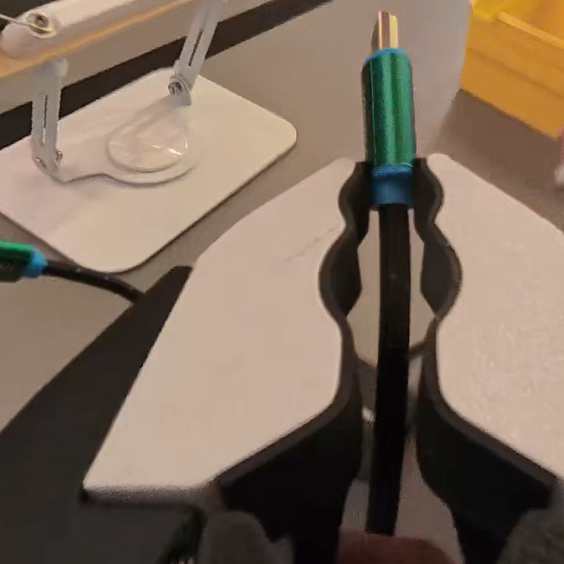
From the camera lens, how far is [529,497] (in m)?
0.06

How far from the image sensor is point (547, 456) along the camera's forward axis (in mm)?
64

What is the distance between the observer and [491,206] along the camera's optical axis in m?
0.10

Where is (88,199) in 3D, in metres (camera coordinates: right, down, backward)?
(-0.141, -0.068, -0.485)

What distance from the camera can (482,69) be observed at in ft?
1.85

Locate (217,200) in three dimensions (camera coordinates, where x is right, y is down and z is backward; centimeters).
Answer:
(-4.6, -6.9, -48.8)

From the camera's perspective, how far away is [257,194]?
0.50 m

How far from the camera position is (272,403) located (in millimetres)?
75

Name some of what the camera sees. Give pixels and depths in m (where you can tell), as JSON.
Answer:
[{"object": "black HDMI cable", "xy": [385, 361]}, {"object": "white tablet stand", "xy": [137, 163], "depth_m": 0.501}, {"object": "blue collar", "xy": [394, 185], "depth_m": 0.117}]

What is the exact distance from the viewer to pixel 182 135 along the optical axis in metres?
0.52

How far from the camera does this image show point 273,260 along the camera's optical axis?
0.318 ft
